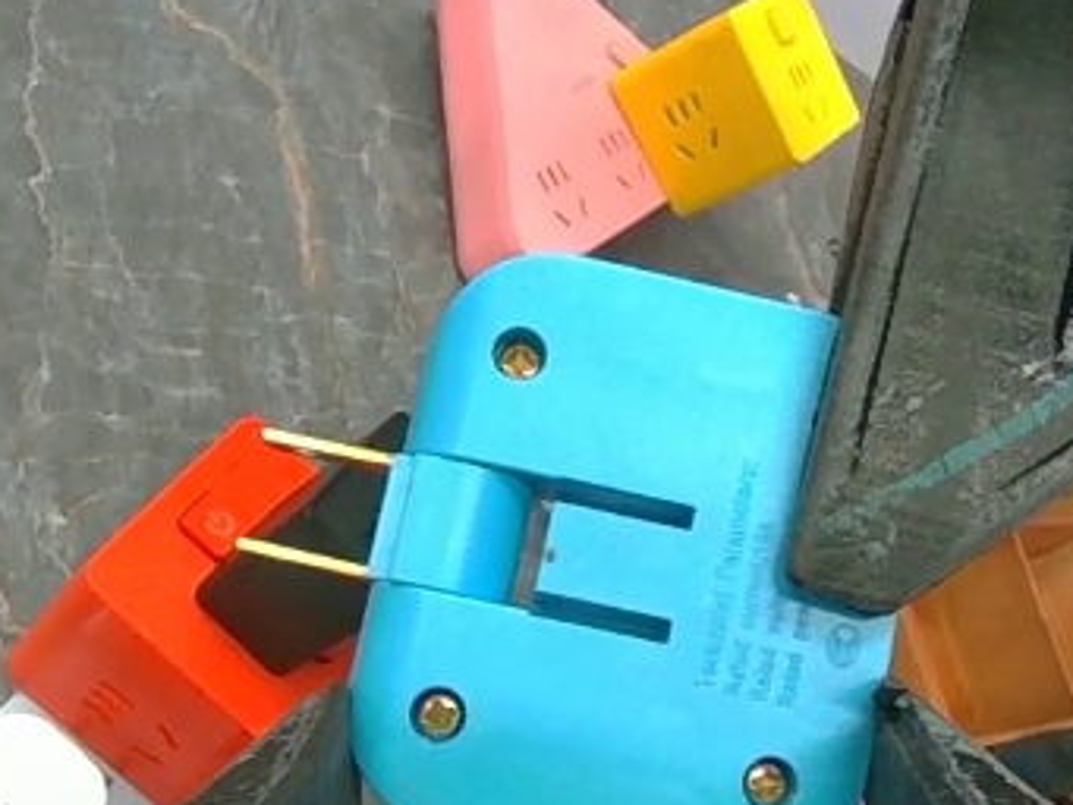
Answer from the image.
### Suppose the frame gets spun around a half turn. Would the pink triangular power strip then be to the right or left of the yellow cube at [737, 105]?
right

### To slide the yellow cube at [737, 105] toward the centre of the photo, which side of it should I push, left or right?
right

